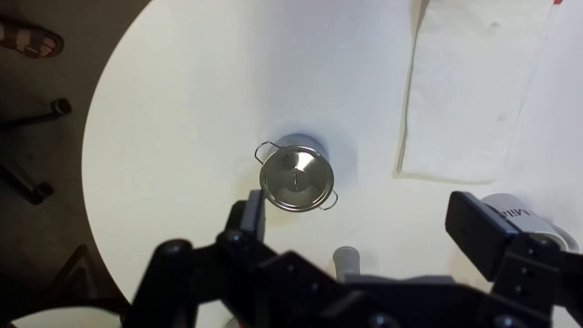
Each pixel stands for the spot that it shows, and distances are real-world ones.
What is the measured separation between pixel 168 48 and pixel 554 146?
0.552 meters

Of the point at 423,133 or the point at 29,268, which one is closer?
the point at 423,133

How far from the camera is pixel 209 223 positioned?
575 mm

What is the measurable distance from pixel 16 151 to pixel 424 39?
1.760 m

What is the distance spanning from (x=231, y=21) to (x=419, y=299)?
42.8 centimetres

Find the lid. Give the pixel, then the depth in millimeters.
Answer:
(296, 193), 445 millimeters

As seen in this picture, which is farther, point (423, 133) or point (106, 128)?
point (106, 128)

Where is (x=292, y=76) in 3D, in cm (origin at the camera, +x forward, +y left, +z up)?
(45.7, -0.1, 12.1)

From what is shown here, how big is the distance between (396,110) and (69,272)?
1.791m

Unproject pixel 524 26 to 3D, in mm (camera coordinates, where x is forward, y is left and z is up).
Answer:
(403, -281, 167)

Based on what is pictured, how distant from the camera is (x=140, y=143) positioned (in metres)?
0.528

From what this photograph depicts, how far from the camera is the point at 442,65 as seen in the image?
0.429 metres

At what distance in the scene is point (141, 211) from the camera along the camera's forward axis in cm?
58.4

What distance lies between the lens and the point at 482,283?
22.47 inches

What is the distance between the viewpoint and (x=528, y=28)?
404 millimetres

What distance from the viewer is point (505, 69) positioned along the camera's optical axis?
0.425 m

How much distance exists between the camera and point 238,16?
433 millimetres

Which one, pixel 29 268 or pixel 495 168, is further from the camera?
pixel 29 268
